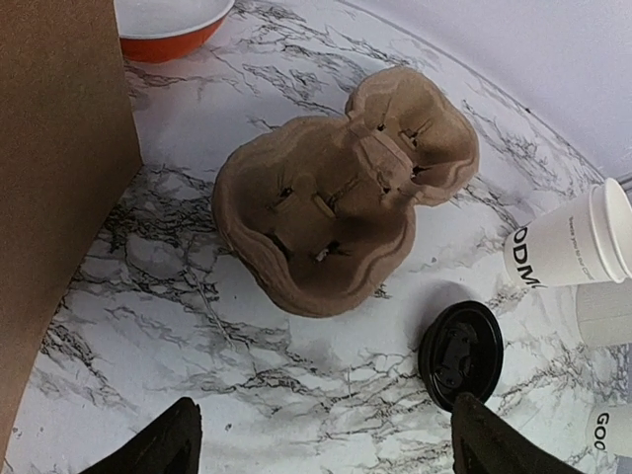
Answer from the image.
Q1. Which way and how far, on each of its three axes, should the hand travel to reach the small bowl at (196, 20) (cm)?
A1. 10.0 cm to the left, 15.8 cm up, 19.6 cm forward.

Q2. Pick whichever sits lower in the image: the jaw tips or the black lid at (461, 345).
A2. The jaw tips.

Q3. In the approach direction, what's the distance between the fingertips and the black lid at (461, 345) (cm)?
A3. 13.0 cm.

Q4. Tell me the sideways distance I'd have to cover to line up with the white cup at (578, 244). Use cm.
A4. 20.7 cm to the right.

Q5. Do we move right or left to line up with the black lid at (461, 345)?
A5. Right.

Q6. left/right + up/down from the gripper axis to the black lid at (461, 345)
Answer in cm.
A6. 11.3 cm to the right, 9.3 cm down.

